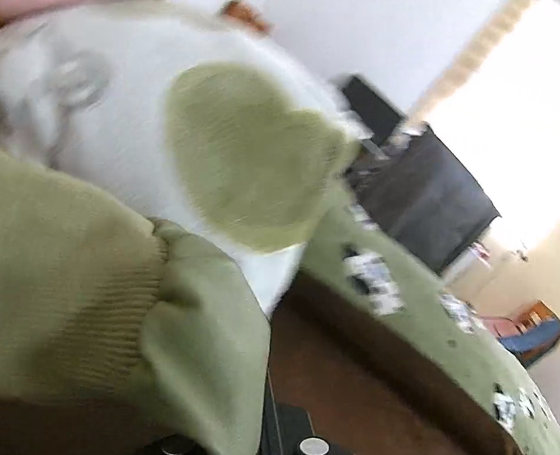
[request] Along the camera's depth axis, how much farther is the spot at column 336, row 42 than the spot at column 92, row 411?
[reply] about 61.2 inches
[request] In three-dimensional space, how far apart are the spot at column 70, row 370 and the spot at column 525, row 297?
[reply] about 98.5 inches
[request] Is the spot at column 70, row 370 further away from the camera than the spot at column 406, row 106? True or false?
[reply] false
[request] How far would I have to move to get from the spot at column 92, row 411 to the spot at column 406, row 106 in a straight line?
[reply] about 77.0 inches
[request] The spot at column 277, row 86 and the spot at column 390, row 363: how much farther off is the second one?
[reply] about 3.1 inches
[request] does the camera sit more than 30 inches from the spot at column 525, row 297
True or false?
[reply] true
